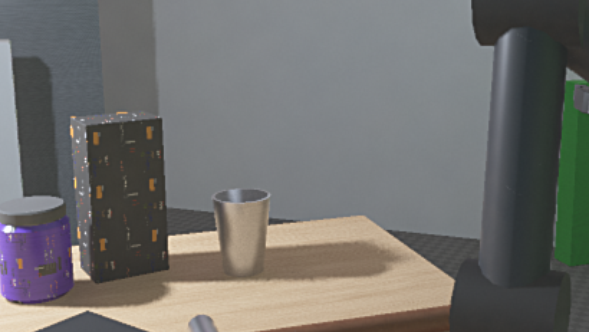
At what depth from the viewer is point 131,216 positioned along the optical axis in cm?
96.7

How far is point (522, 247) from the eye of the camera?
1.917 feet

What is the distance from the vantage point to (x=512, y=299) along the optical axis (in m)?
0.584

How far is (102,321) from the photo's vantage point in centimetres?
77.4

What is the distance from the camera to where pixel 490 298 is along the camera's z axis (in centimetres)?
59.0

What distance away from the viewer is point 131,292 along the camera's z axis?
0.935 meters
